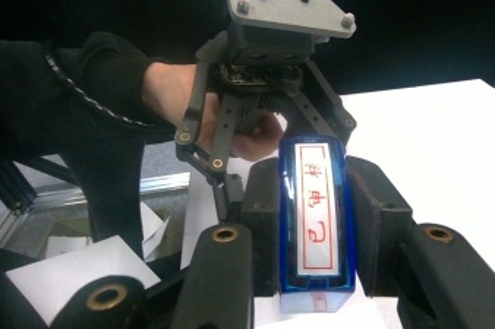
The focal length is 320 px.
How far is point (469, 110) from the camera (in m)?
0.478
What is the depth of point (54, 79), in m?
0.279
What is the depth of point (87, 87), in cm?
27.9
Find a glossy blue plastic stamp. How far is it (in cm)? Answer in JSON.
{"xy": [317, 241], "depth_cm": 8.3}
